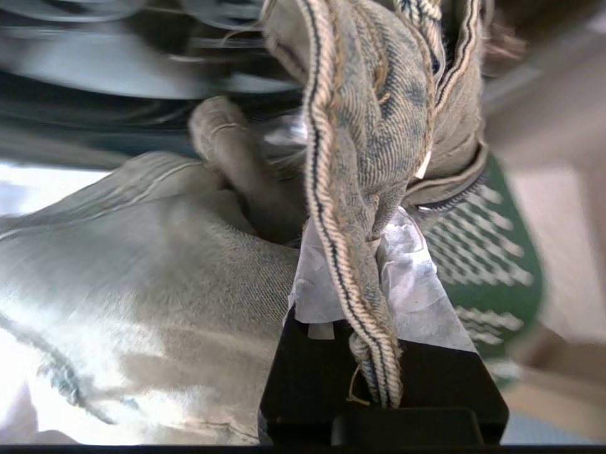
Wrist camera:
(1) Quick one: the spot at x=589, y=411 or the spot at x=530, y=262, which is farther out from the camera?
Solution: the spot at x=530, y=262
